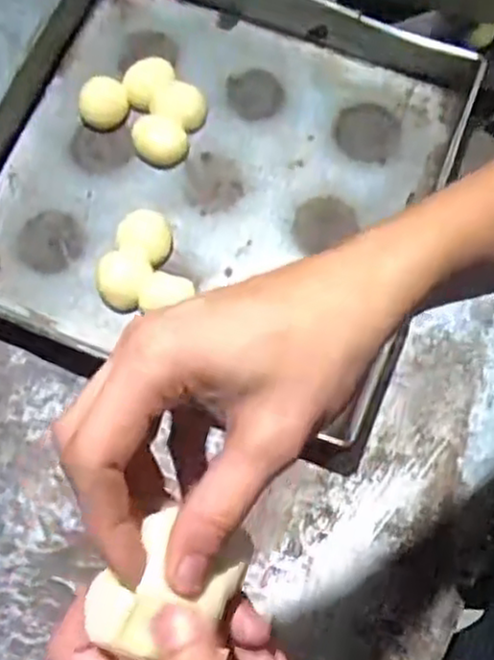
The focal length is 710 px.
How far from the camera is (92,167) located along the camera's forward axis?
31.40 inches

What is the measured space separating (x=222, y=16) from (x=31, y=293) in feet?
1.32

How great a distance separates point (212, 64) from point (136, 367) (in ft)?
2.14

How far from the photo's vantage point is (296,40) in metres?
0.84

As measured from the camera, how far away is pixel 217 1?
2.789ft

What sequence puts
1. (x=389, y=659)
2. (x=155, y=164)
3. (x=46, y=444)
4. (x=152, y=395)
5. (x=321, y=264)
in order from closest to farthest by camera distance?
(x=152, y=395) → (x=321, y=264) → (x=389, y=659) → (x=46, y=444) → (x=155, y=164)

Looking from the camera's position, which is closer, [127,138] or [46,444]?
[46,444]

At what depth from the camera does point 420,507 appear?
2.196 feet

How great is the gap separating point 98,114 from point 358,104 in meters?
0.29

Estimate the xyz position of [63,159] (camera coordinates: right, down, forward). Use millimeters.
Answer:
(-204, -189, 801)

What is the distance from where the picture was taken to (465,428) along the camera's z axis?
69.7cm

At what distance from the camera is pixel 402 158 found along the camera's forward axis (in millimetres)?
798

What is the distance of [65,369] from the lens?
0.72 meters

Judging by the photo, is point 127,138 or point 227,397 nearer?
point 227,397

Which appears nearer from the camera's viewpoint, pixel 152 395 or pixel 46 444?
pixel 152 395

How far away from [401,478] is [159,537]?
17.84 inches

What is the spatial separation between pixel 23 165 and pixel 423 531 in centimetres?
57.7

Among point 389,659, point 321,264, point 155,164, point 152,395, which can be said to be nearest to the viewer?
point 152,395

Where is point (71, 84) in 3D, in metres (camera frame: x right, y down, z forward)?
(-0.206, -0.289, 0.846)

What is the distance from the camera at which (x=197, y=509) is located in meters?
0.26

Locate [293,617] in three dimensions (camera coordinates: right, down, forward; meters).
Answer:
(0.042, 0.260, 0.641)

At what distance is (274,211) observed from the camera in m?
0.77

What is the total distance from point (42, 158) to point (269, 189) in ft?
0.84
